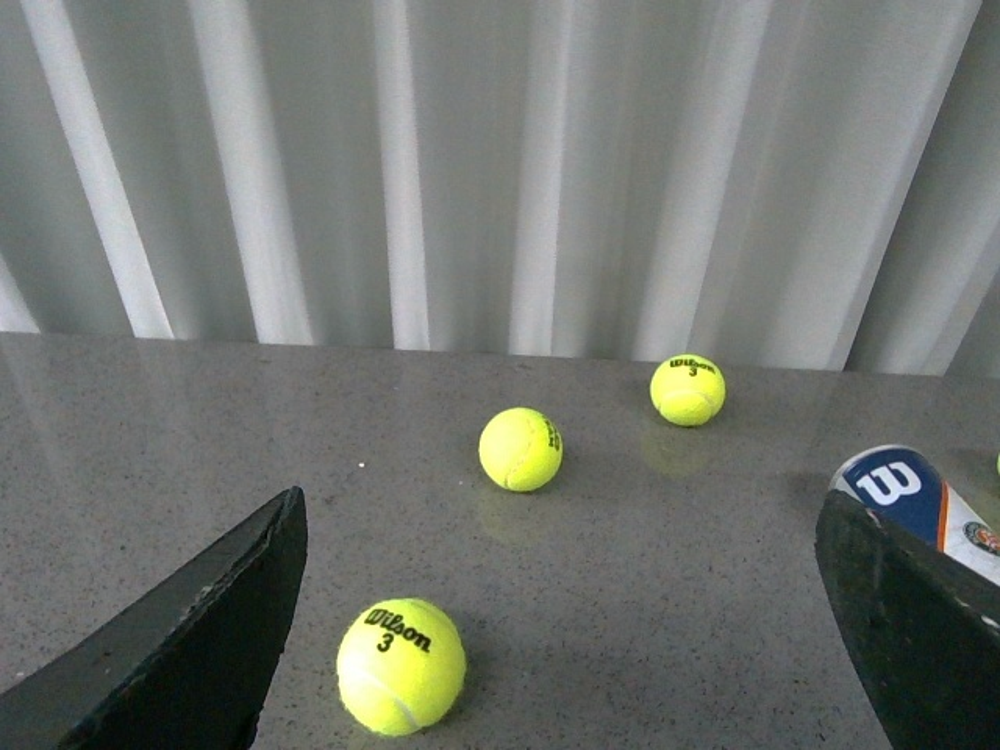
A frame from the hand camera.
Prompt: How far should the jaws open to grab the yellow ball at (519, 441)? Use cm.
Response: I'd estimate 6.7 centimetres.

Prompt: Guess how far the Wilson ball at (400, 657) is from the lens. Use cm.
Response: Roughly 31.3 centimetres.

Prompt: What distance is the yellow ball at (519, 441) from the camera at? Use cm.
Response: Looks like 48.2 centimetres.

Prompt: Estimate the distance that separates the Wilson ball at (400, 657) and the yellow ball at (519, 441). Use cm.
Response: 20.4 centimetres

